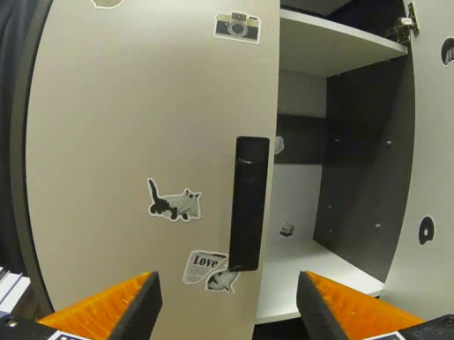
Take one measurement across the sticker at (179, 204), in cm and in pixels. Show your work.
Real size ≈ 5.0 cm
Opposite edges: (151, 197), (200, 210)
Apparent size = √((200 - 151)² + (210 - 197)²) = 51 px
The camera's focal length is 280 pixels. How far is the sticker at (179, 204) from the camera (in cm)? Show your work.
Distance = focal length × real size / apparent size = 280 × 5.0 / 51 = 27.5 cm
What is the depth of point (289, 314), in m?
0.36
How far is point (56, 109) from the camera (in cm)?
22.6
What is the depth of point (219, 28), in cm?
26.1
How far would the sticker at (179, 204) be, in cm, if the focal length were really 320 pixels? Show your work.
Distance = focal length × real size / apparent size = 320 × 5.0 / 51 = 31.4 cm
